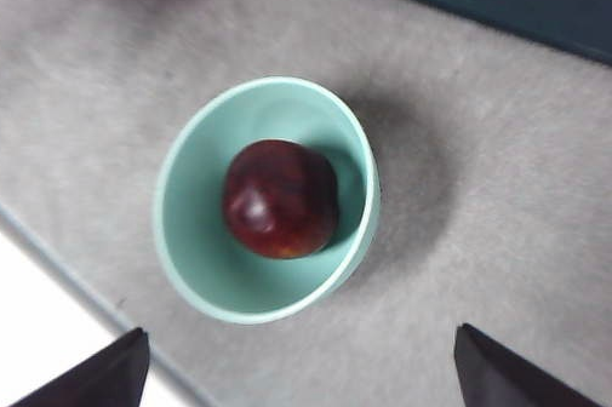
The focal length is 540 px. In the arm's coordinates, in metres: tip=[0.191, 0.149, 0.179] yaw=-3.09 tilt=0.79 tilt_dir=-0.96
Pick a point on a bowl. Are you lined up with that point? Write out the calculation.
Bowl: pixel (195, 250)
Where the gripper would land if lowered straight down: (459, 359)
Error right in the image ≈ -0.122 m
Error up in the image ≈ 0.053 m
Image right, in the arm's axes = (cos(yaw), sin(yaw)) = (cos(-3.09), sin(-3.09)) = (-0.999, -0.052)
Image up, in the arm's axes = (-sin(yaw), cos(yaw)) = (0.052, -0.999)
Move = error right × image right + error up × image up = -0.122 × (-0.999, -0.052) + 0.053 × (0.052, -0.999) = (0.125, -0.047) m
Target = tip + move = (0.191, 0.149) + (0.125, -0.047) = (0.316, 0.102) m
Length of the move = √(0.125² + (-0.047)²) = 0.134 m
Lined up (within 0.02 m)? 0.134 ≥ 0.02, so no
